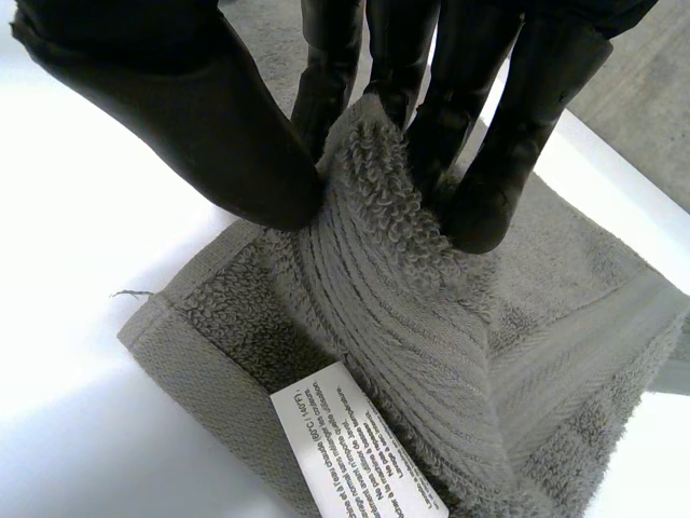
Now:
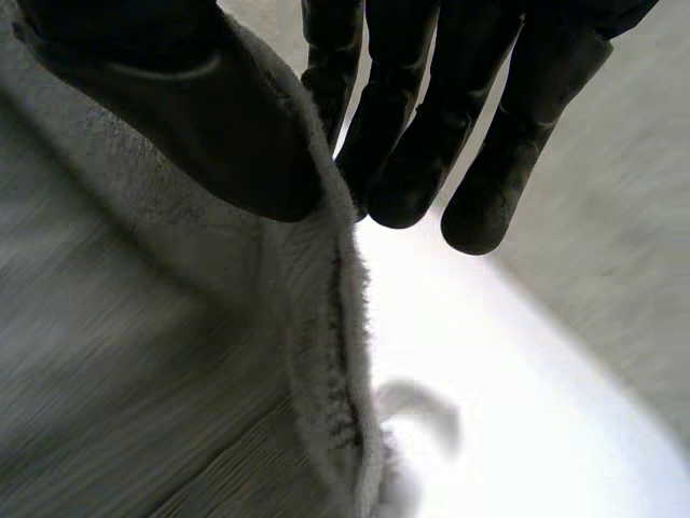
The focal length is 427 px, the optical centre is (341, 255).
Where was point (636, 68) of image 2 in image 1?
out of view
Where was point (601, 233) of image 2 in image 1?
out of view
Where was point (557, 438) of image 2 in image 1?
out of view
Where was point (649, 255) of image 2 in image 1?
out of view
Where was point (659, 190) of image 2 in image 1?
out of view
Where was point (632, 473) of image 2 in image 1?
out of view
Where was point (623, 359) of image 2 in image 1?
out of view
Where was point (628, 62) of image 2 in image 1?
out of view
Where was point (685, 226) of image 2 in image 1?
out of view
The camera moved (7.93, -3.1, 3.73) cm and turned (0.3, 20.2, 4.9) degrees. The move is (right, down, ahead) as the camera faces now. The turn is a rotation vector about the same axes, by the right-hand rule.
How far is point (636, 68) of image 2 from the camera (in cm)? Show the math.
Same point in image 1: out of view, so can't triangulate
Estimated depth ≈ 52.2 cm
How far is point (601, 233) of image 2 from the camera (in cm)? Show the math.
Same point in image 1: out of view, so can't triangulate
Estimated depth ≈ 57.9 cm
